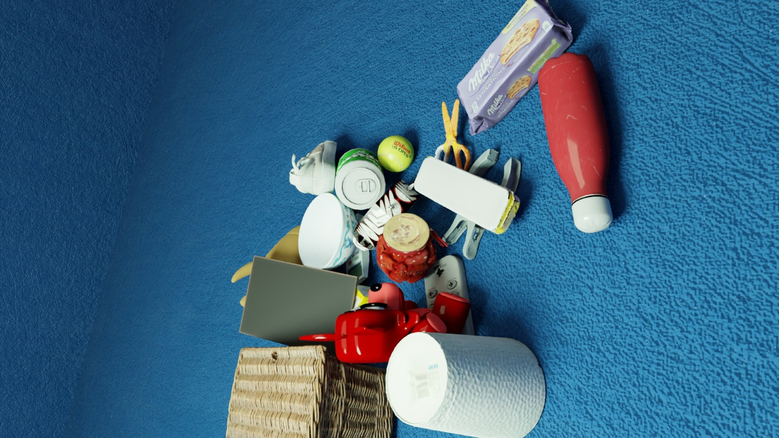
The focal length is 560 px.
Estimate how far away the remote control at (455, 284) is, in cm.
84.1
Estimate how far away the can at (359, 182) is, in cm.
101.4
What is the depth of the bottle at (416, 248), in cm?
86.8
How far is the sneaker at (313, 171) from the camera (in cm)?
112.1
